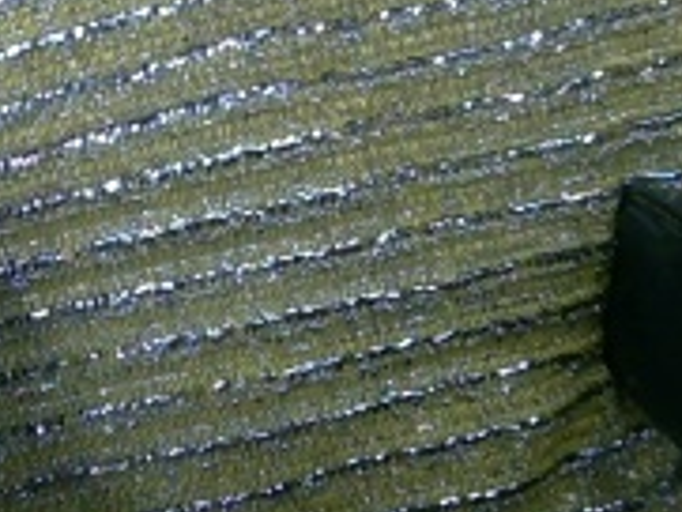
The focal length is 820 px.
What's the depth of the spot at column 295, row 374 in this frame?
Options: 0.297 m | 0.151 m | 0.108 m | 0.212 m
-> 0.108 m
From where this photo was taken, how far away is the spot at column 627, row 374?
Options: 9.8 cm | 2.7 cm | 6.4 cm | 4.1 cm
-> 9.8 cm
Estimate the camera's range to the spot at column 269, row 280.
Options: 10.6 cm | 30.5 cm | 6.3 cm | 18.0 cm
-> 10.6 cm
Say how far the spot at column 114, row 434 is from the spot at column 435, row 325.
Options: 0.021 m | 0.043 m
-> 0.043 m
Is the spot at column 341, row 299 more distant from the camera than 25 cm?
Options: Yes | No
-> No
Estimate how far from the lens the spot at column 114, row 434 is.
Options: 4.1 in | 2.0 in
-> 4.1 in
